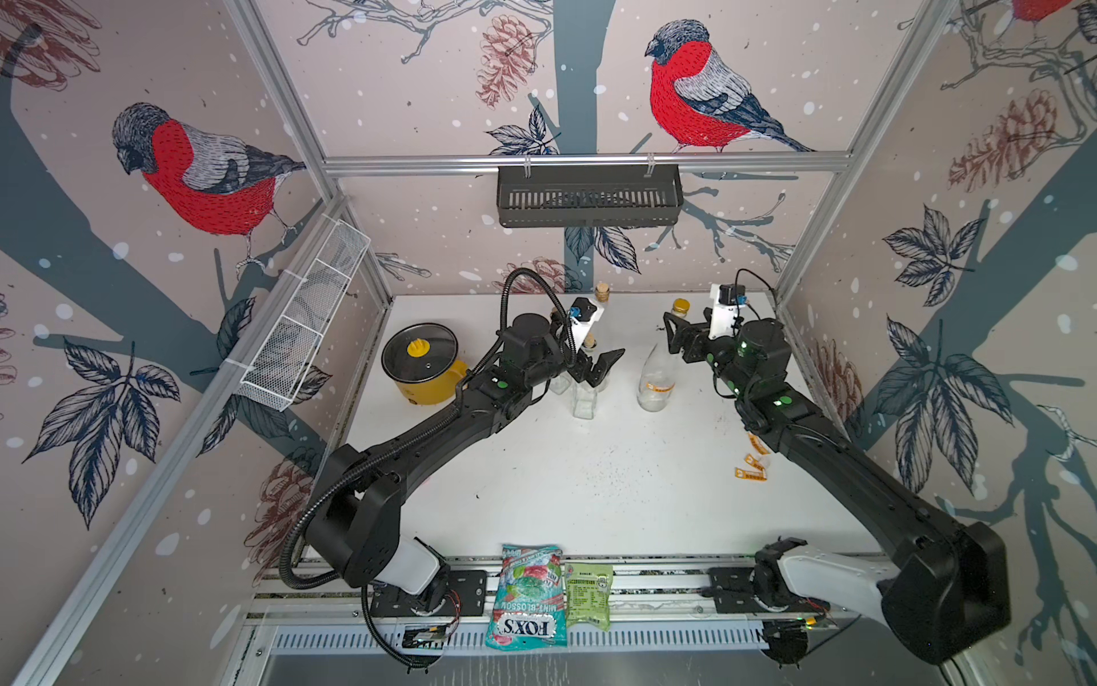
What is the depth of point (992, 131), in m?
0.615
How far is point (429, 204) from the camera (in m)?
1.053
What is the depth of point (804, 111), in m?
0.880
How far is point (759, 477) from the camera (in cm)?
87.8
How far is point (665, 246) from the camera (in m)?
1.158
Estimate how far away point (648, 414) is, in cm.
99.0
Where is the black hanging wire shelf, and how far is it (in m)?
(525, 200), 0.949 m
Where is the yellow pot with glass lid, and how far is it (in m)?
(422, 362), 0.924 m
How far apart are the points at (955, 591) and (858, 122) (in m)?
0.891
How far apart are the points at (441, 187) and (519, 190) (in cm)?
21.2
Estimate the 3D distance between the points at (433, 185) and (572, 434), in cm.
68.3
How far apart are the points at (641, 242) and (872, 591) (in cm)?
87.2
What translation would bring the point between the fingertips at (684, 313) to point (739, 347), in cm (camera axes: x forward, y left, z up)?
-18.3, -2.5, -5.7
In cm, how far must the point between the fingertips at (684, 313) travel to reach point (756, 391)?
22.5
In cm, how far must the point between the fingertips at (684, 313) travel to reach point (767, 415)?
26.3
